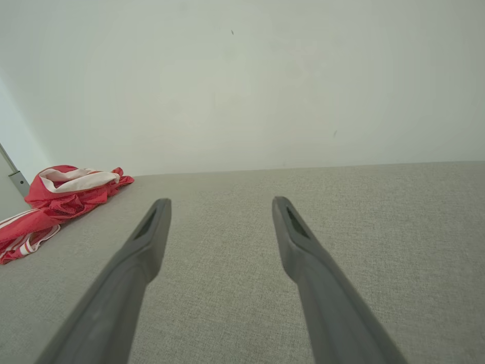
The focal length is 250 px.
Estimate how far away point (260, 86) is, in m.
0.556
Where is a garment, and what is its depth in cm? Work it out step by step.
Location: (50, 210)
Edge pixels: (32, 182), (61, 224)
Apparent size = sqrt((61 - 32)^2 + (224 - 182)^2) = 51 px
Physical size: about 9.2 cm
Depth = focal length * physical size / apparent size = 250 * 9.2 / 51 = 45.1 cm
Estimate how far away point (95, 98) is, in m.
0.773
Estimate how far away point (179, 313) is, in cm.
22.3
